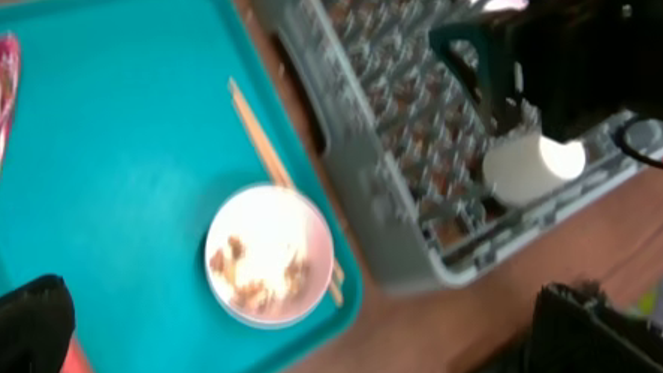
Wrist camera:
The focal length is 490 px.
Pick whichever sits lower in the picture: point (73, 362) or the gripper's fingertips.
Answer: point (73, 362)
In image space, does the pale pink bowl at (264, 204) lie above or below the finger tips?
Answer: above
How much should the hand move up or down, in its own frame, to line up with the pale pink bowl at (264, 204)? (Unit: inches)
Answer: down 7.7in
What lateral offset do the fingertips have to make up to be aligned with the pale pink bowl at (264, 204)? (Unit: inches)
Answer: left 1.5in
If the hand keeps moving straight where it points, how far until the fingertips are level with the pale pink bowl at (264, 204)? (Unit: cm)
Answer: 31.7cm
